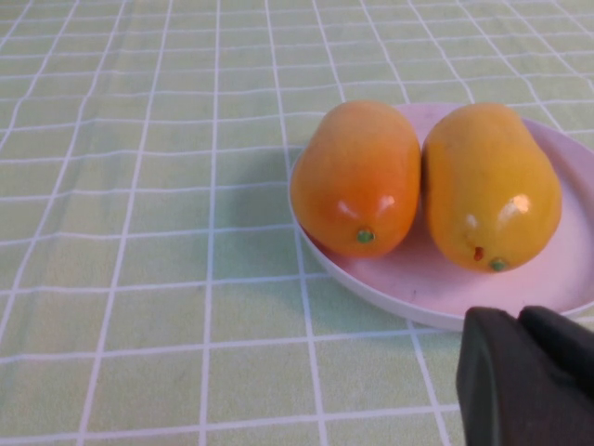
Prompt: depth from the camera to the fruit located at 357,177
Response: Looking through the camera, the fruit located at 357,177 is about 25.6 centimetres away.

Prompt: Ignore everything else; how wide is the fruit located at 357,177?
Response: The breadth of the fruit located at 357,177 is about 6.5 centimetres.

